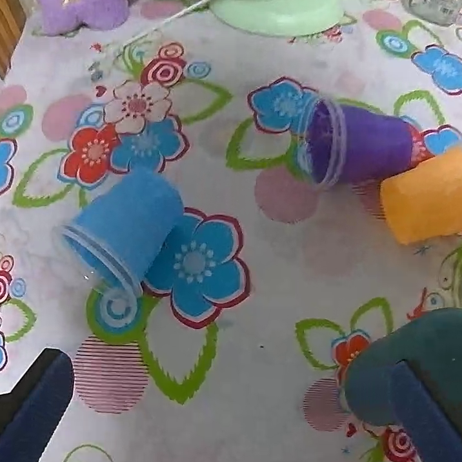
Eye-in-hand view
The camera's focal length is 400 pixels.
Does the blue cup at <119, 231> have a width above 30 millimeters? yes
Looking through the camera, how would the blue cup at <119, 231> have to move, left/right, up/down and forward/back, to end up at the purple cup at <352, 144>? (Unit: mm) right by 161 millimeters; up by 65 millimeters; forward by 26 millimeters
